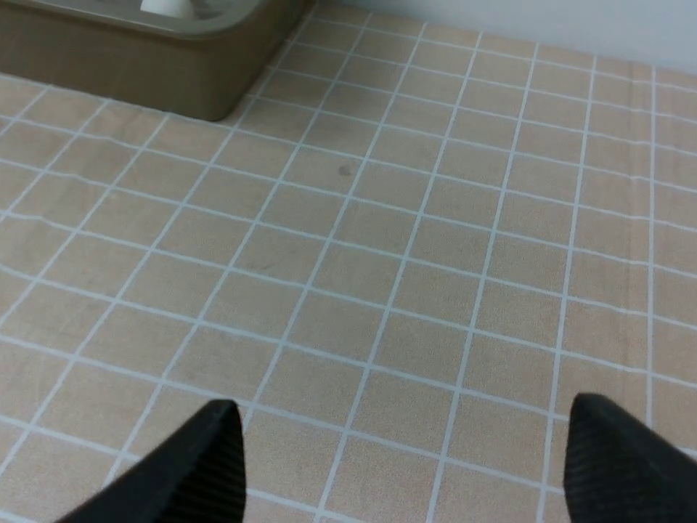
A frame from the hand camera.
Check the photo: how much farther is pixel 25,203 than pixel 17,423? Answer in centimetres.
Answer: 9.7
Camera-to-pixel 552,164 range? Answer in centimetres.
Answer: 45.5
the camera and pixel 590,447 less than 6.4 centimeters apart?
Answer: no
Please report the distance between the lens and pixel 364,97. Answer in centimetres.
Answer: 50.1
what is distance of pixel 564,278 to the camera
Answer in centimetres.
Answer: 38.7
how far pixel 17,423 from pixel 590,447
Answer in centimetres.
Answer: 29.9
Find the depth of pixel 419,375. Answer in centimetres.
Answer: 34.2
